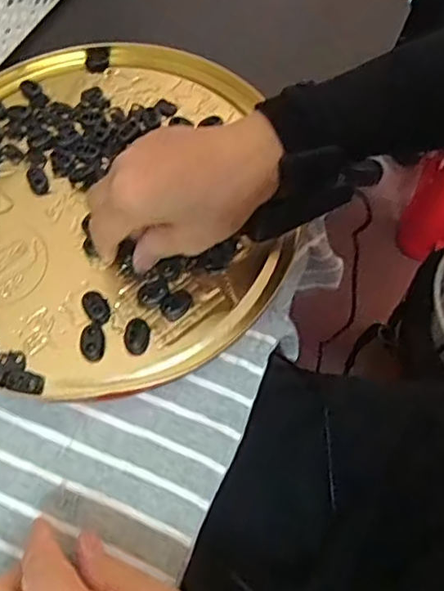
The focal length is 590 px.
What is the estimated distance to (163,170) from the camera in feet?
1.069

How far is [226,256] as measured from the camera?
15.91 inches

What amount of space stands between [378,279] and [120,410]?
0.979 m

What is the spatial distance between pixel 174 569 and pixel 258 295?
0.160 metres

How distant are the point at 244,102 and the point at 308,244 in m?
0.136

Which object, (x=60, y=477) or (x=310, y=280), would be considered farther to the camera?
(x=310, y=280)

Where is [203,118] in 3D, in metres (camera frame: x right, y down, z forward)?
(-0.015, -0.142, 0.457)

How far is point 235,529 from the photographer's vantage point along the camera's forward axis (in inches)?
18.04

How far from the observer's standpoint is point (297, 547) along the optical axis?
0.452m

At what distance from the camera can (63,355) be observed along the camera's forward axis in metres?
0.379

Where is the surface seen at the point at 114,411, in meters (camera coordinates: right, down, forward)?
(-0.065, 0.067, 0.366)

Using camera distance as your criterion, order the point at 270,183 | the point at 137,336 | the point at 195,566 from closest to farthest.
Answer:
the point at 270,183 → the point at 137,336 → the point at 195,566

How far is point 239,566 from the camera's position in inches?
17.65

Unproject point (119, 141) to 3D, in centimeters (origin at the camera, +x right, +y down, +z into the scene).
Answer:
(-7.9, -11.9, 44.0)

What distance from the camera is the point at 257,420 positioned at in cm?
48.5

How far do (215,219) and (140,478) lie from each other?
0.151m

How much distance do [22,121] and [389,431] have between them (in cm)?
37.3

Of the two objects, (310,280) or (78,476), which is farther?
(310,280)

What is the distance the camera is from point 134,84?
0.475 m

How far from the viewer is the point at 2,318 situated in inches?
15.27

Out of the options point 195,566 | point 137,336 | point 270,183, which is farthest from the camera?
point 195,566

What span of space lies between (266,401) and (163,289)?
14.9cm

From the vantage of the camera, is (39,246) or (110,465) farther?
(39,246)
